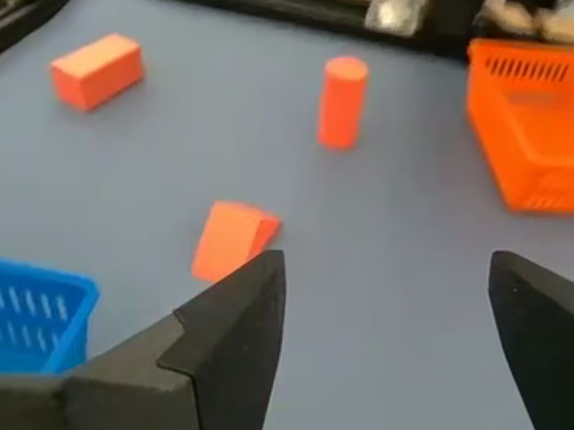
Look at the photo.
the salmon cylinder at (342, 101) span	6.7 cm.
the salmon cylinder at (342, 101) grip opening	2.8 cm.
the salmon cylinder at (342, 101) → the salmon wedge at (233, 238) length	12.8 cm.
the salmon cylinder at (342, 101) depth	34.9 cm.
